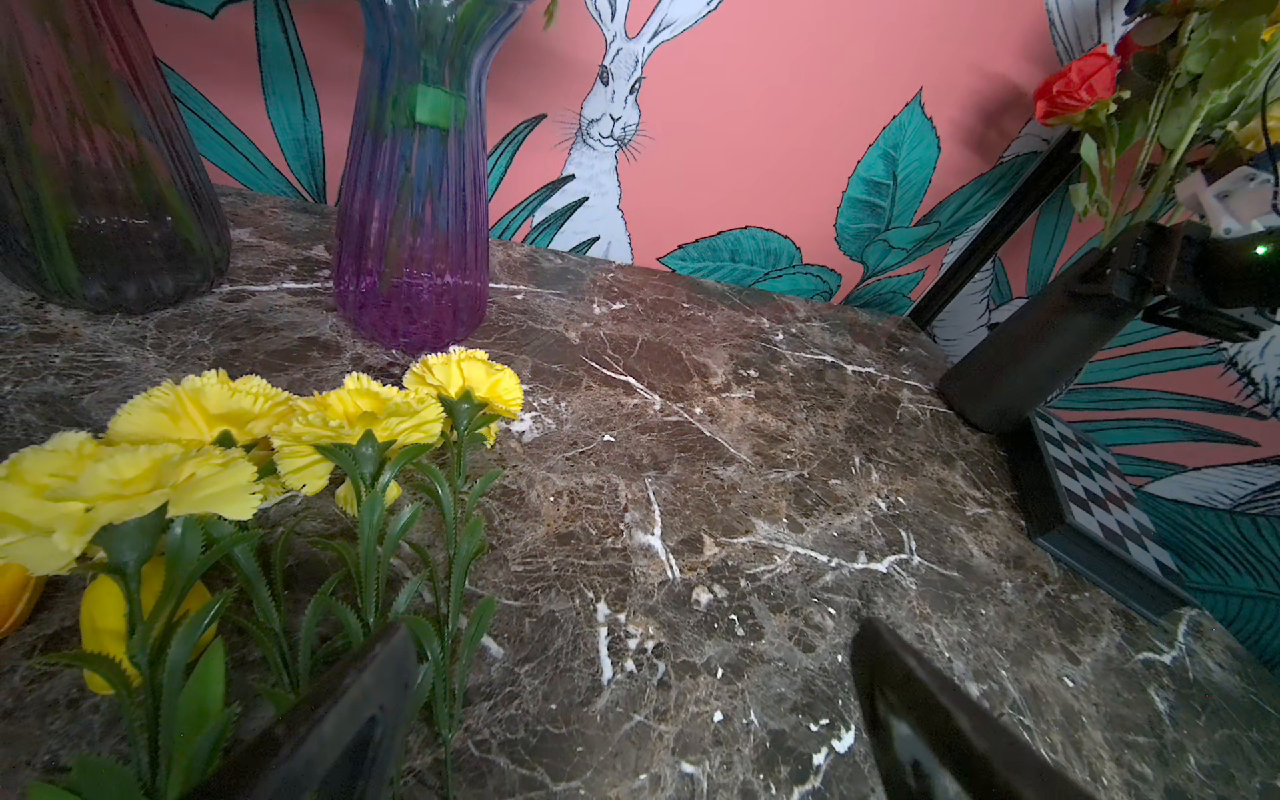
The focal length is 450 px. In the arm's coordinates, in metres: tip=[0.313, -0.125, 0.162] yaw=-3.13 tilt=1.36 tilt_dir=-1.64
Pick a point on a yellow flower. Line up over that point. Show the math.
Yellow flower: pixel (447, 373)
Spot straight below the gripper: (501, 799)
Gap right in the image ≈ -0.077 m
Gap up in the image ≈ 0.163 m
Image right, in the arm's axes = (cos(yaw), sin(yaw)) = (cos(-3.13), sin(-3.13)) = (-1.000, -0.012)
Image up, in the arm's axes = (-sin(yaw), cos(yaw)) = (0.012, -1.000)
Move = gap right * image right + gap up * image up = -0.077 * (-1.000, -0.012) + 0.163 * (0.012, -1.000) = (0.079, -0.162) m
New position = tip + move = (0.313, -0.125) + (0.079, -0.162) = (0.392, -0.287) m
Distance to move = sqrt(0.079^2 + (-0.162)^2) = 0.180 m
Lined up before moving (within 0.02 m)? 0.180 >= 0.02, so no
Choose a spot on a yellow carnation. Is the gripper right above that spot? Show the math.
Yellow carnation: pixel (402, 415)
Spot straight below the gripper: (501, 799)
Gap right in the image ≈ -0.088 m
Gap up in the image ≈ 0.126 m
Image right, in the arm's axes = (cos(yaw), sin(yaw)) = (cos(-3.13), sin(-3.13)) = (-1.000, -0.012)
Image up, in the arm's axes = (-sin(yaw), cos(yaw)) = (0.012, -1.000)
Move = gap right * image right + gap up * image up = -0.088 * (-1.000, -0.012) + 0.126 * (0.012, -1.000) = (0.090, -0.125) m
New position = tip + move = (0.313, -0.125) + (0.090, -0.125) = (0.403, -0.250) m
Distance to move = sqrt(0.090^2 + (-0.125)^2) = 0.154 m
Lined up (within 0.02 m)? 0.154 >= 0.02, so no
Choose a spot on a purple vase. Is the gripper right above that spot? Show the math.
Purple vase: pixel (411, 254)
Spot straight below the gripper: (501, 799)
Gap right in the image ≈ -0.122 m
Gap up in the image ≈ 0.229 m
Image right, in the arm's axes = (cos(yaw), sin(yaw)) = (cos(-3.13), sin(-3.13)) = (-1.000, -0.012)
Image up, in the arm's axes = (-sin(yaw), cos(yaw)) = (0.012, -1.000)
Move = gap right * image right + gap up * image up = -0.122 * (-1.000, -0.012) + 0.229 * (0.012, -1.000) = (0.125, -0.228) m
New position = tip + move = (0.313, -0.125) + (0.125, -0.228) = (0.438, -0.353) m
Distance to move = sqrt(0.125^2 + (-0.228)^2) = 0.260 m
Lined up (within 0.02 m)? 0.260 >= 0.02, so no
